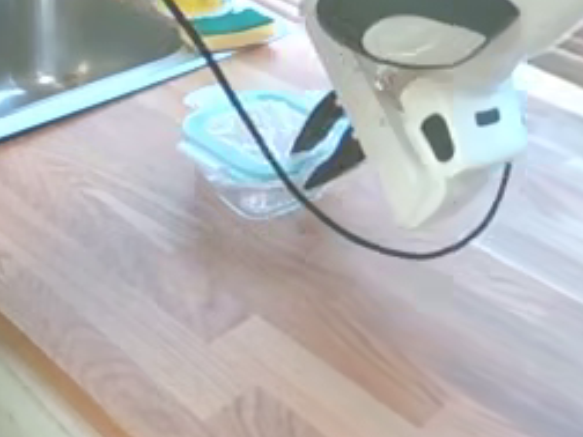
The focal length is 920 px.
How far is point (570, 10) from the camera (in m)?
0.496
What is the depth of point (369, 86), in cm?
65.9
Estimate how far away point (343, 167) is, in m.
0.714
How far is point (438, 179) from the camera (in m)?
0.598
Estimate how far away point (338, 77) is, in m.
0.689
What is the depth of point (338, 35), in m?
0.502
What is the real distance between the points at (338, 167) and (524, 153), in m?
0.158
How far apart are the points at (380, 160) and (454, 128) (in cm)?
9.3
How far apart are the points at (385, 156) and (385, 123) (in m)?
0.024
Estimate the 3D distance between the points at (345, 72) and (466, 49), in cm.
18.3
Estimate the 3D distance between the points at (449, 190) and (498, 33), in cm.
13.8
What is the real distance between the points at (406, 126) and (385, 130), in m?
0.020
